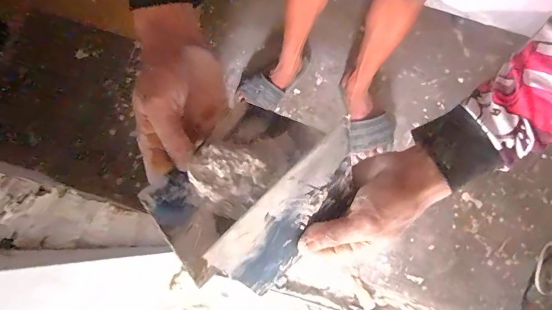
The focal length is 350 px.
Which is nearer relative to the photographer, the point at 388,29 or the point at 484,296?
the point at 388,29

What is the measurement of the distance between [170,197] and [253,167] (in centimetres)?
7.3

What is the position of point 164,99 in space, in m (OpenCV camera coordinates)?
(-0.090, -0.045, 0.286)

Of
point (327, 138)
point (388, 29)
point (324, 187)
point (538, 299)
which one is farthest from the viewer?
point (538, 299)

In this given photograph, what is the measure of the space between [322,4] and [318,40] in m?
0.338

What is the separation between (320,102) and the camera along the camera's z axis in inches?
41.44

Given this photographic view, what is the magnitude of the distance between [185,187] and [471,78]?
1.080 metres

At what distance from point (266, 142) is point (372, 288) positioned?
0.810 meters

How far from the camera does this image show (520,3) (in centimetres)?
80.0

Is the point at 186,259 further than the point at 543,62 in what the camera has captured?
No

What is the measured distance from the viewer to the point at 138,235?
1.944 feet

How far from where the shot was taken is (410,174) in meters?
0.302

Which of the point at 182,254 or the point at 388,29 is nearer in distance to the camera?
the point at 182,254

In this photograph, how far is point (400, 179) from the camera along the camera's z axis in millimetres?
302

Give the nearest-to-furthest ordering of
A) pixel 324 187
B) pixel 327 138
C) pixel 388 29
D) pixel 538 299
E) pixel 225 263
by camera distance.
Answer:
pixel 225 263, pixel 327 138, pixel 324 187, pixel 388 29, pixel 538 299

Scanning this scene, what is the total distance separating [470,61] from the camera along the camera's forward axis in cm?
110.7

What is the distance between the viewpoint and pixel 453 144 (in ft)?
0.990

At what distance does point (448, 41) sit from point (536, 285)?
29.49 inches

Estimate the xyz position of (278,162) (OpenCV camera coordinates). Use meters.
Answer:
(0.002, 0.006, 0.279)

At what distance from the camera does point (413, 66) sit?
43.22 inches

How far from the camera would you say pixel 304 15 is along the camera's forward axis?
788 mm

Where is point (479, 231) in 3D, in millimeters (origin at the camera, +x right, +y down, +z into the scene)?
(585, 220, 1018)

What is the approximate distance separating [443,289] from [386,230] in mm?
820
